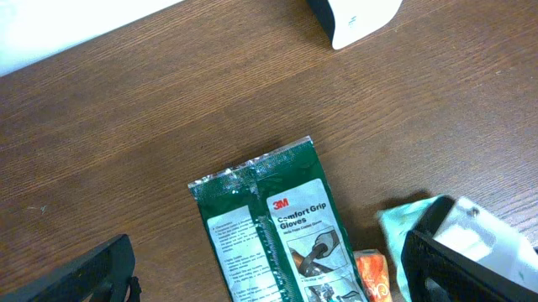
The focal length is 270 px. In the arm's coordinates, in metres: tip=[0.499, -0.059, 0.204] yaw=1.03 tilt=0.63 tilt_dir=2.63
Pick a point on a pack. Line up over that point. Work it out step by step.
Pack: pixel (273, 225)
Going straight down, the gripper lands at: (271, 216)
Gap right in the picture ≈ 0.002 m
Gap up in the picture ≈ -0.008 m
Picture right, in the arm's axes = (cos(yaw), sin(yaw)) = (cos(1.03), sin(1.03)) = (0.515, 0.857)
Picture up, in the arm's axes = (-sin(yaw), cos(yaw)) = (-0.857, 0.515)
Move = gap right · picture right + gap up · picture up = 0.002 · (0.515, 0.857) + (-0.008) · (-0.857, 0.515) = (0.008, -0.002) m
Goal = tip + move = (0.499, -0.059) + (0.008, -0.002) = (0.507, -0.061) m
Distance to move = √(0.008² + (-0.002)²) = 0.008 m
Lined up before the move (within 0.02 m)? 0.008 < 0.02, so yes
